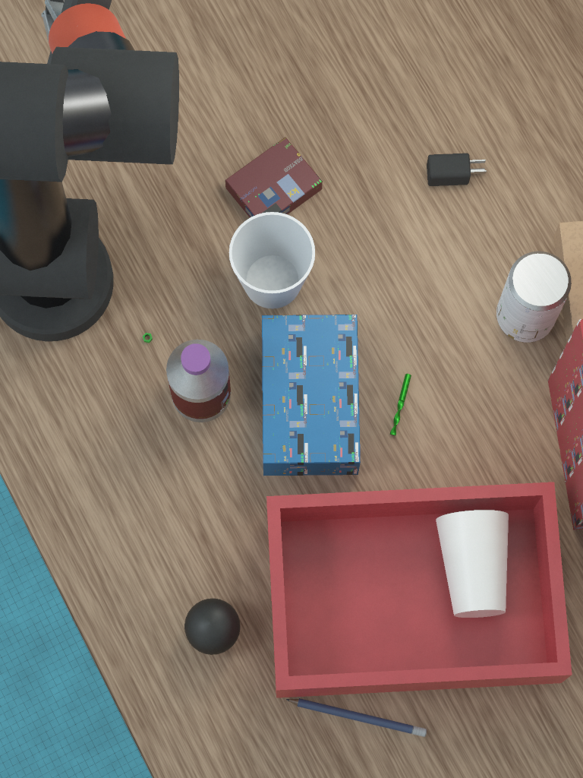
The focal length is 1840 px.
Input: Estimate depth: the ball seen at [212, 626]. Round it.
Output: about 6 ft
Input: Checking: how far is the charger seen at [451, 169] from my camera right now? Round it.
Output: about 7 ft
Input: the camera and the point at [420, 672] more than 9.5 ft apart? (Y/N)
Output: N
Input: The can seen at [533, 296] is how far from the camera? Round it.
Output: about 6 ft
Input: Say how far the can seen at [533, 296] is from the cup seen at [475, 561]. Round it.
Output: about 1 ft
